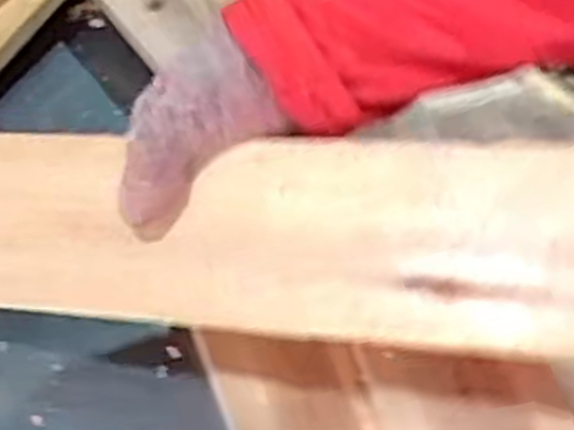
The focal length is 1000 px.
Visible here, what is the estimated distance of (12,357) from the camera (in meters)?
0.501

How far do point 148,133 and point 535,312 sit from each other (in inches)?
6.46

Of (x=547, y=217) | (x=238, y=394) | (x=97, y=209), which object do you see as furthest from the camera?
(x=238, y=394)

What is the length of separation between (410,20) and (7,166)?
18.7 cm

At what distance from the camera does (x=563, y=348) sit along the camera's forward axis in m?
0.379

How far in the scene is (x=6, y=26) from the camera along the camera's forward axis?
60.4cm

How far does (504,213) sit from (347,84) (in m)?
0.083

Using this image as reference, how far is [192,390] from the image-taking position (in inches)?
19.55

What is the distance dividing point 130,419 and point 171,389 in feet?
0.087

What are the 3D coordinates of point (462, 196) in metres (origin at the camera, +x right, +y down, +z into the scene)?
(0.065, -0.007, 0.384)

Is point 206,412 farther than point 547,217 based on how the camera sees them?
Yes

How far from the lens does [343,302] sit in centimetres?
40.0

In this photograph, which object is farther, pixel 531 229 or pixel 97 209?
pixel 97 209

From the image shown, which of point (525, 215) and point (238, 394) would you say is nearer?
point (525, 215)

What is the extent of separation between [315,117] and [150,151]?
6.9 centimetres

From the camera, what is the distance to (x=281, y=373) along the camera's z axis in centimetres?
48.2

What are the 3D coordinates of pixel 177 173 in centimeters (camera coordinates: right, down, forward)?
(-4.4, -1.7, 40.0)

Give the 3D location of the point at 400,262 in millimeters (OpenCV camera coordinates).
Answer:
(44, 18, 393)

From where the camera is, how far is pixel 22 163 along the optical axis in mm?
441

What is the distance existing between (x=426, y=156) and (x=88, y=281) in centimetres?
15.4

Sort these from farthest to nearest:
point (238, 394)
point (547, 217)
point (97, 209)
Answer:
point (238, 394) > point (97, 209) > point (547, 217)

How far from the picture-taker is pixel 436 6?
39.4 centimetres

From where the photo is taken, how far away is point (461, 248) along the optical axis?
38.6cm
